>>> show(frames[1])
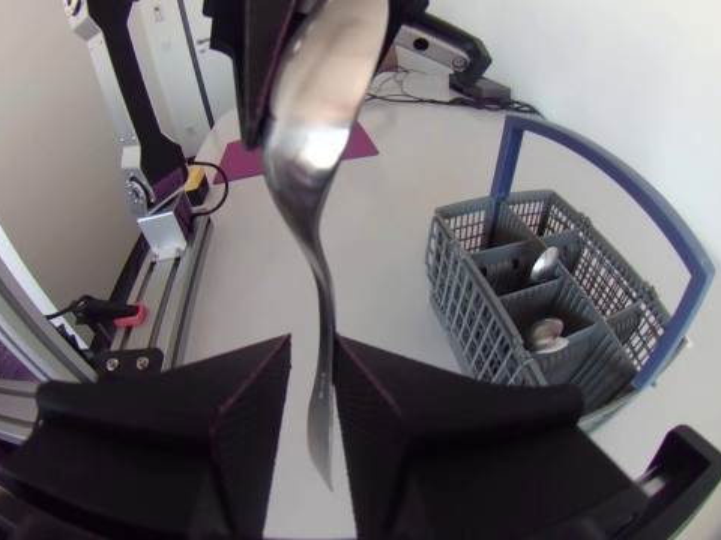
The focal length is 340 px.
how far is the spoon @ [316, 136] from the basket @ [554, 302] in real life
26 centimetres.
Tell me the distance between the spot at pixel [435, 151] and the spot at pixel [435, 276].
41 centimetres.
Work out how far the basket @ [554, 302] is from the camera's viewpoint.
26 centimetres.
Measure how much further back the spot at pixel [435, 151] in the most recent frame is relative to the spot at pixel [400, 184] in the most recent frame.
9 centimetres.
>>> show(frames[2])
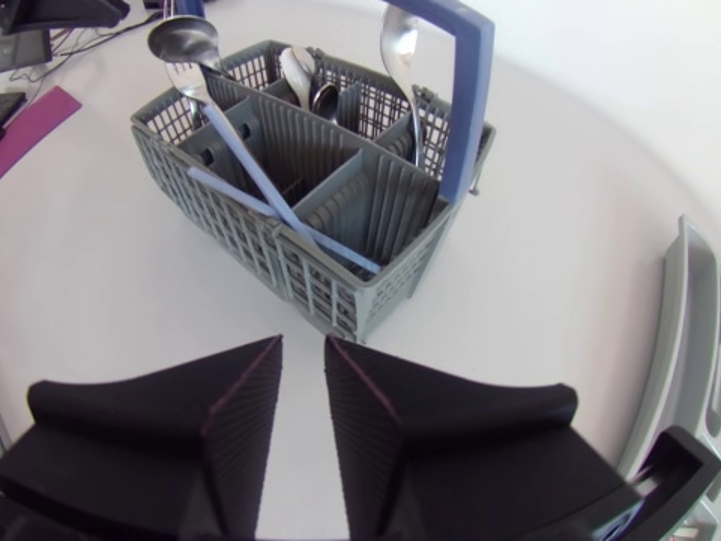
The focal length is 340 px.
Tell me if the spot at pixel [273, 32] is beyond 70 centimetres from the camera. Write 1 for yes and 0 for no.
0
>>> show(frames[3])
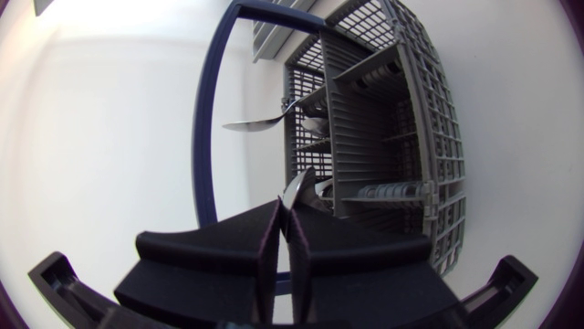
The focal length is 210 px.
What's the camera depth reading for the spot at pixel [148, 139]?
58 centimetres.
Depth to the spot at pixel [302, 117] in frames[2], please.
20 centimetres.
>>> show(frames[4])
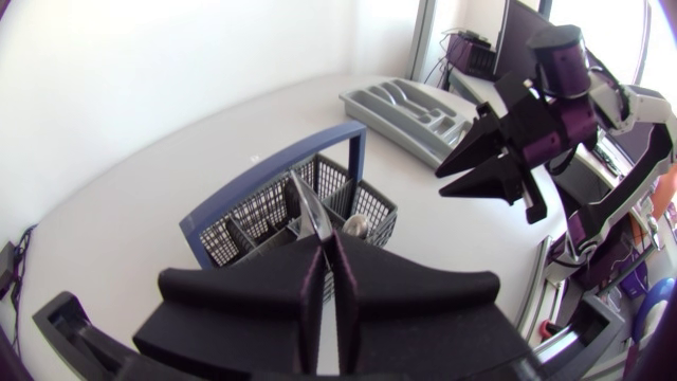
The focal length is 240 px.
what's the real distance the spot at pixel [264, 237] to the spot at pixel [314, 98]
52 centimetres.
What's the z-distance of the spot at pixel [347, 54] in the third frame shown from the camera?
18 centimetres.
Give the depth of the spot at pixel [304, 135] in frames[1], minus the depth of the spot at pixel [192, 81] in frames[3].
-67 centimetres.
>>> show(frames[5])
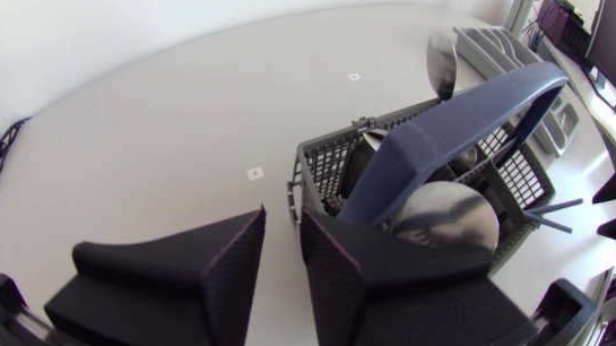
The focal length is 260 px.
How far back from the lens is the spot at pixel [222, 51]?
44 centimetres.
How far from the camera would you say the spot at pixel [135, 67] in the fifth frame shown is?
42 centimetres.
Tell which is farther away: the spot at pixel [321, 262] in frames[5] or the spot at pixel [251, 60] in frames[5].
The spot at pixel [251, 60] in frames[5].
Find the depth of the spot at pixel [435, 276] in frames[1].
35 centimetres.
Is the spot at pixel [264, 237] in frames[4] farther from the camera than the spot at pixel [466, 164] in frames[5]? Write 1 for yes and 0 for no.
1
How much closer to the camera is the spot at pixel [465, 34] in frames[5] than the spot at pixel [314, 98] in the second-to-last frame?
32 centimetres.
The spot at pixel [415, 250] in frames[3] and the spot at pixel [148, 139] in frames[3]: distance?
73 centimetres.
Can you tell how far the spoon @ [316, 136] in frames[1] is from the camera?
7 centimetres.
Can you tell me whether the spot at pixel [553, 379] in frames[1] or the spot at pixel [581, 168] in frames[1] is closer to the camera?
The spot at pixel [553, 379] in frames[1].
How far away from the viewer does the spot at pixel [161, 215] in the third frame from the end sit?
52 centimetres.
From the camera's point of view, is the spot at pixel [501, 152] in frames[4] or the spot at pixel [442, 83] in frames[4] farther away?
The spot at pixel [442, 83] in frames[4].
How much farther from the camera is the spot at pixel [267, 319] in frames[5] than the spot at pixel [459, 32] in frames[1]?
10 centimetres.
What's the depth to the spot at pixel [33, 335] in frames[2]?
21 centimetres.
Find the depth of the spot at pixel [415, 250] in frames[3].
3 centimetres.
